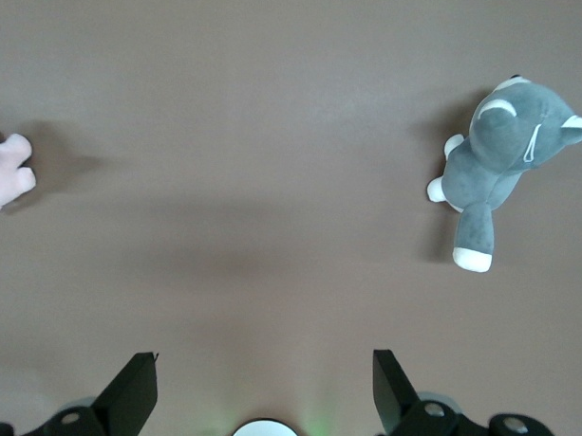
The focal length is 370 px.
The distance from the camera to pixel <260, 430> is 68.2 cm.
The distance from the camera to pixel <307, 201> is 62.4 cm.
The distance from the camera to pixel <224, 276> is 65.3 cm.
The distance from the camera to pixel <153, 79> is 59.0 cm.
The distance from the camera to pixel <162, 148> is 61.1 cm.
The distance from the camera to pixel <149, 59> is 58.3 cm.
